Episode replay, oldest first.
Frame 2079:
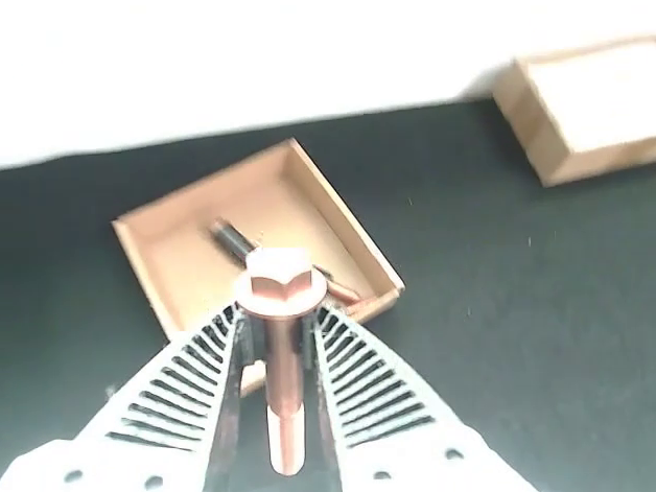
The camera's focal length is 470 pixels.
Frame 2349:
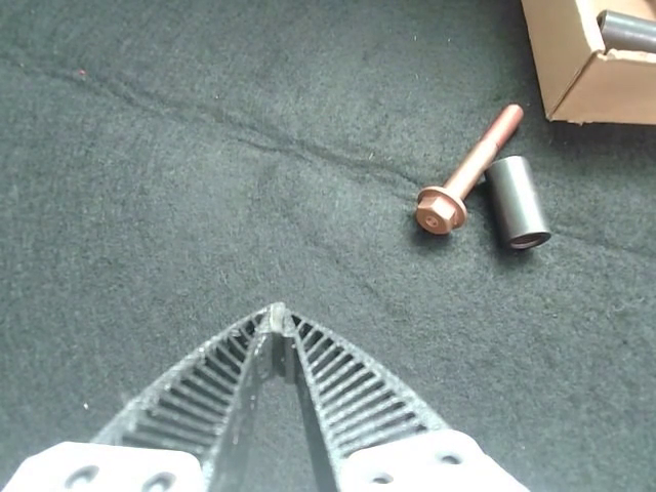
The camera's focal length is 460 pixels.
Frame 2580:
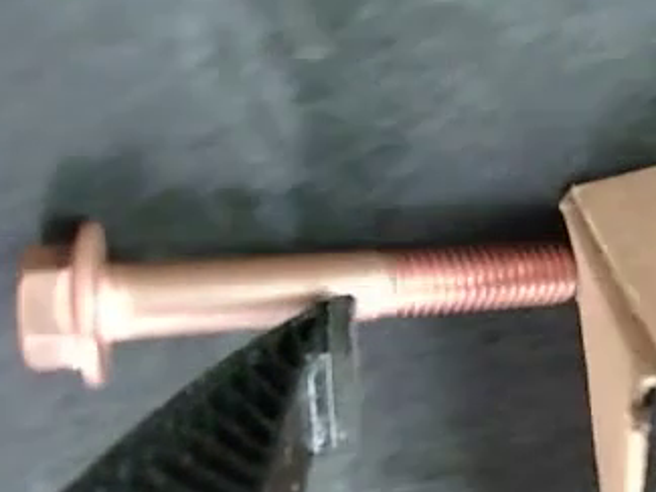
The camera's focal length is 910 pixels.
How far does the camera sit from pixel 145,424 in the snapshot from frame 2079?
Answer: Relative to the camera, pixel 145,424 in the snapshot from frame 2079 sits at a depth of 8.7 centimetres.
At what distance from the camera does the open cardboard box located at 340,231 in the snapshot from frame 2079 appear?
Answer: The range from the camera to the open cardboard box located at 340,231 in the snapshot from frame 2079 is 43.9 centimetres.
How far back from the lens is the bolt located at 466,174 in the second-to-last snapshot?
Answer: From the lens, the bolt located at 466,174 in the second-to-last snapshot is about 25.8 centimetres away.
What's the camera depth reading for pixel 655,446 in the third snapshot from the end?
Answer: The estimated depth of pixel 655,446 in the third snapshot from the end from the camera is 33.3 centimetres.
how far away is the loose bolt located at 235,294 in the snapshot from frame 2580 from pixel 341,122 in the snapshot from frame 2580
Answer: The estimated distance from the loose bolt located at 235,294 in the snapshot from frame 2580 to pixel 341,122 in the snapshot from frame 2580 is 3.0 centimetres.
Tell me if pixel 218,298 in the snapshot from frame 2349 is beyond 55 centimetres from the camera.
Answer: no
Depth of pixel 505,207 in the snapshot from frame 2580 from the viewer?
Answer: Pixel 505,207 in the snapshot from frame 2580 is at a depth of 14.2 centimetres.
